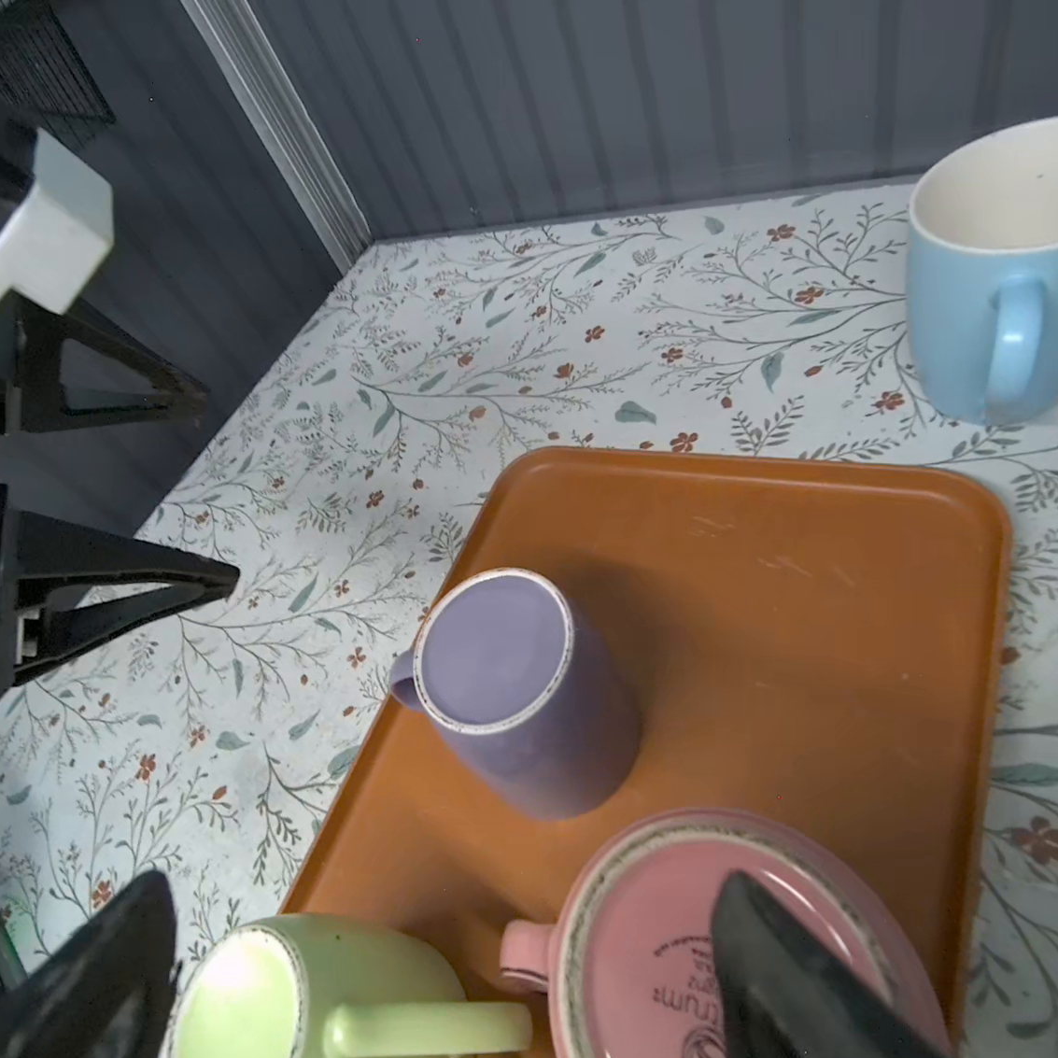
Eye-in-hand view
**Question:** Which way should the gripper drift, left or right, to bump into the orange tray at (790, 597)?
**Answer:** right

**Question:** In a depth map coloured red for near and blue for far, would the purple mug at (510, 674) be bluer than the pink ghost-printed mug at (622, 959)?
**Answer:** yes

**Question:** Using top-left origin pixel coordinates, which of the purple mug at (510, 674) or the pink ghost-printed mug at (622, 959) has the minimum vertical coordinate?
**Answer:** the purple mug

